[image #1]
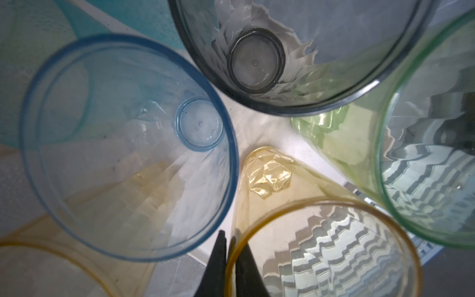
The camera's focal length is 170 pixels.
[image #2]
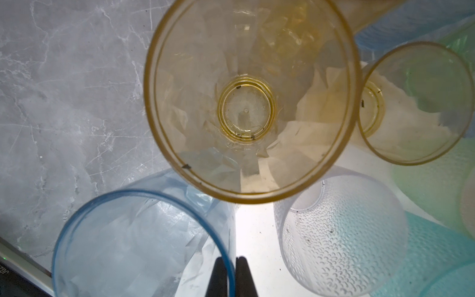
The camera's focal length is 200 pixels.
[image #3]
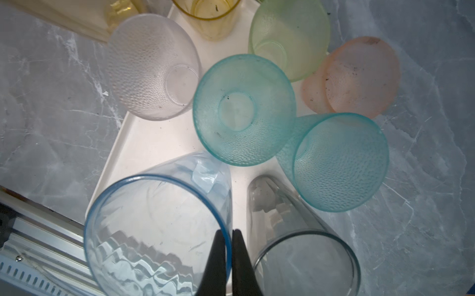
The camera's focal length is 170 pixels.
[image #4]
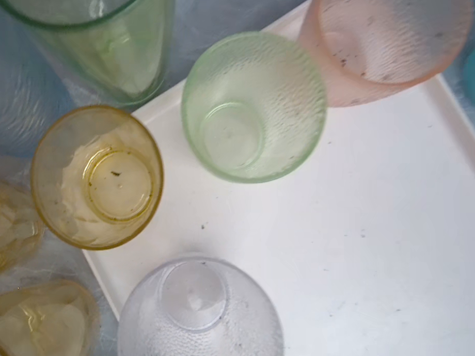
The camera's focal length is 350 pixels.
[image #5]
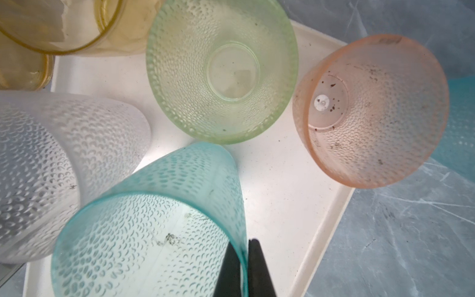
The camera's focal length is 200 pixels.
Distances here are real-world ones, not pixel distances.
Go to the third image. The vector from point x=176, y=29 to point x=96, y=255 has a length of 6.0 inches.
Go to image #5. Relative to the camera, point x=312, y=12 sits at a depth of 6.3 inches.
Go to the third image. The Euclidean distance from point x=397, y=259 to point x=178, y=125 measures 16.9 inches.
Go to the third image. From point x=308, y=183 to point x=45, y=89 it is 13.8 inches.
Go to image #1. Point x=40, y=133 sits 2.5 inches from the camera.
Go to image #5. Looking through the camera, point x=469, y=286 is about 8.8 inches away.
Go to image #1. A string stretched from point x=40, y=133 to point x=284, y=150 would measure 7.7 inches.
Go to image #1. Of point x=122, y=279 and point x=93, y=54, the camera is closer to point x=93, y=54.
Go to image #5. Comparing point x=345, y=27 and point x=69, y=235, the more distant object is point x=345, y=27.
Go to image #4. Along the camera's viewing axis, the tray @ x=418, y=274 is 11.0 inches out.
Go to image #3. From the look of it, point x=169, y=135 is 9.6 inches from the camera.
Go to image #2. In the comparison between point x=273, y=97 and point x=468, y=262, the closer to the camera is point x=468, y=262.
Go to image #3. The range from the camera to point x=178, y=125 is 9.5 inches.
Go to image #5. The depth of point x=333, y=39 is 6.3 inches.
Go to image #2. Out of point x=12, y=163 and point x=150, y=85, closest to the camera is point x=150, y=85.
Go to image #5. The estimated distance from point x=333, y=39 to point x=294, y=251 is 7.6 inches.
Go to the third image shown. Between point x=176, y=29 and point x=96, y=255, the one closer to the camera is point x=96, y=255.
